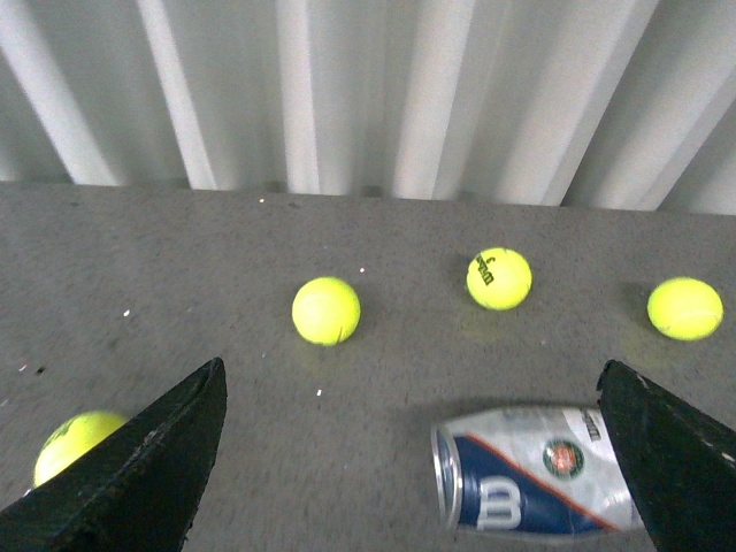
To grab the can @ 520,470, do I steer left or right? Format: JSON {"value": "right"}
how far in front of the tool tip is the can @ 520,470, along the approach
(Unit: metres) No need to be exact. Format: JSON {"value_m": 0.13}
